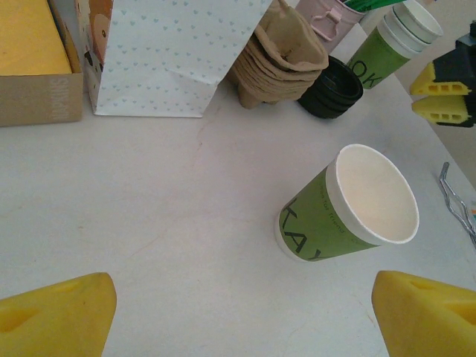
Question: In photo terms, if a rope tied to the box at pixel (32, 100) is pulled leftwards, does the box at pixel (32, 100) move toward the centre or away from the centre?
Answer: away from the centre

Question: From the wrist camera's view, which side of the pink cup at pixel (331, 18) faces toward the gripper: right or left?
Answer: left

